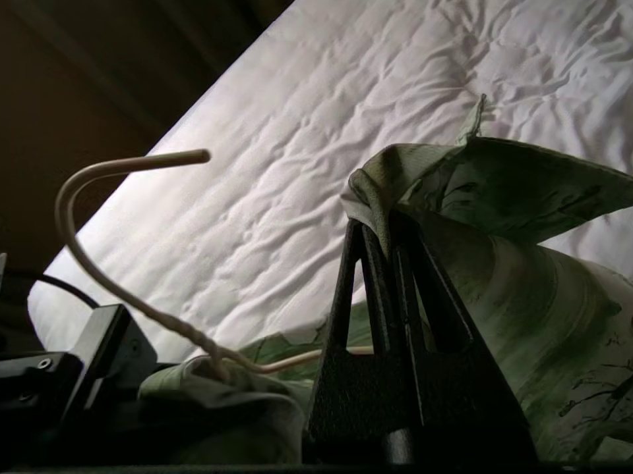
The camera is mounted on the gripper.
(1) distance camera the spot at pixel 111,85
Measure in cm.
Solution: Approx. 141.1cm.
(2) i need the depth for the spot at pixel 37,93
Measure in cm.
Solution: Approx. 130.6cm.
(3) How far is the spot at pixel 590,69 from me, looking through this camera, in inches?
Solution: Approx. 20.0in.
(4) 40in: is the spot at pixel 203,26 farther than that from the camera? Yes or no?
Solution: Yes.
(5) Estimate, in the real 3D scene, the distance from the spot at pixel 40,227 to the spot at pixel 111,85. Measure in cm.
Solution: Approx. 53.6cm.
